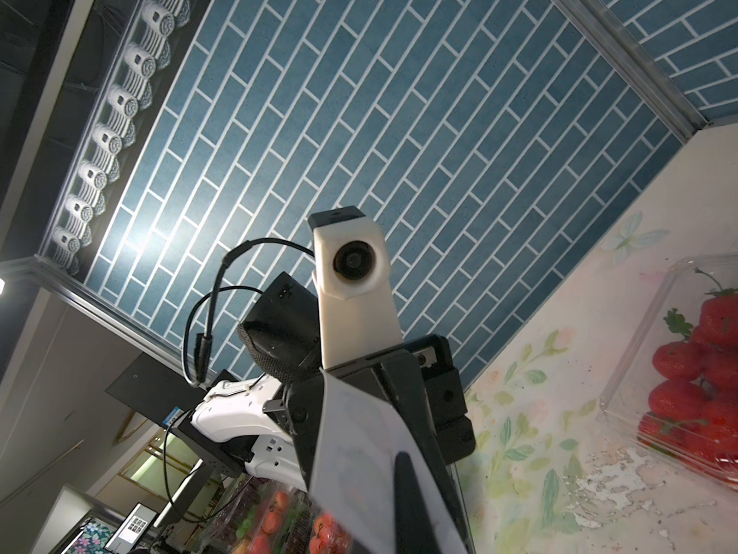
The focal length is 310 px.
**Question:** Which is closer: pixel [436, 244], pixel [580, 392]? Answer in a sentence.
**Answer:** Pixel [580, 392] sits closer.

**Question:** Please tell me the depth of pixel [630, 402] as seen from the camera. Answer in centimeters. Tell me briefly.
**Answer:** Looks like 30.0cm.

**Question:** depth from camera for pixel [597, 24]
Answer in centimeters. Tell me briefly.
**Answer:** Close to 53.0cm.

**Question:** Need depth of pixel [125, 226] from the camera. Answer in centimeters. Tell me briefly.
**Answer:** Maybe 71.7cm.

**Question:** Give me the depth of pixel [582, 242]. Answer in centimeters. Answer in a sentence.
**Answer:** It's about 63.3cm away.

